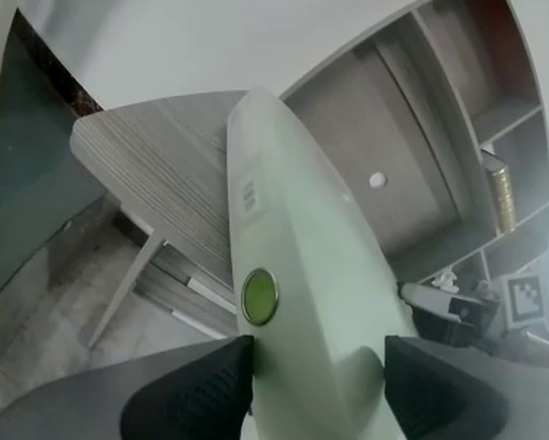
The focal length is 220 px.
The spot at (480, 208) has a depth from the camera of 46 cm.
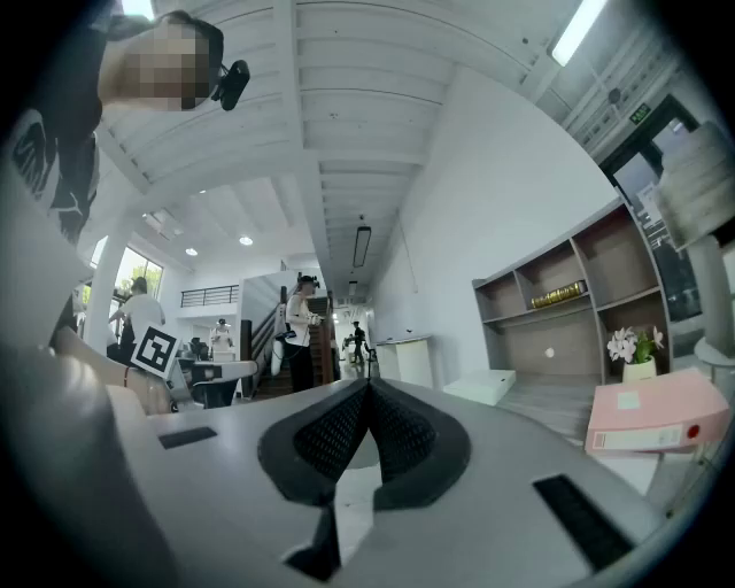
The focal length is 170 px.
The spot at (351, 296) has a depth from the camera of 493 cm.
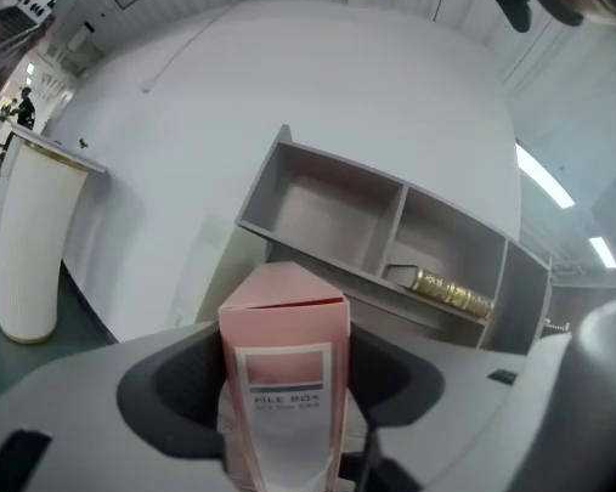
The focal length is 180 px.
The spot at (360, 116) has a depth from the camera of 53 cm.
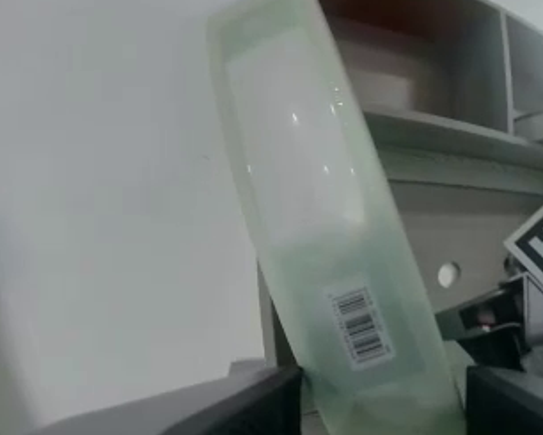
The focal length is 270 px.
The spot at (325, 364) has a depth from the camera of 9 cm.
